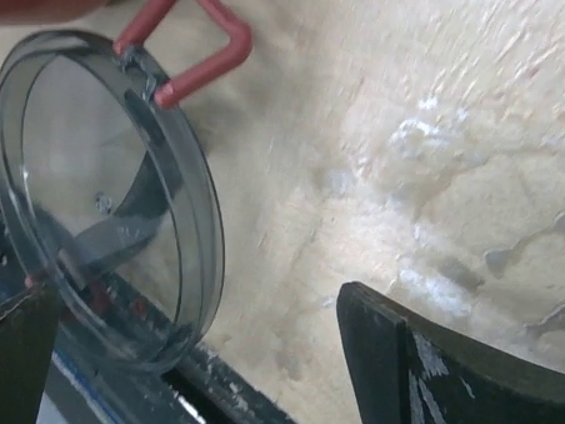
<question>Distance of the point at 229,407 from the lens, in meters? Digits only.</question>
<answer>0.253</answer>
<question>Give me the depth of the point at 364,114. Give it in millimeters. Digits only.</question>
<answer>171</answer>
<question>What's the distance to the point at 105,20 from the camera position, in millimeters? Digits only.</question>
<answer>243</answer>
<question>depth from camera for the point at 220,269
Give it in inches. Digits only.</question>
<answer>7.4</answer>
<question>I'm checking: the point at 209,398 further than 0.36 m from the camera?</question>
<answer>No</answer>
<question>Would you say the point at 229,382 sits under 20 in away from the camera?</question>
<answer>Yes</answer>
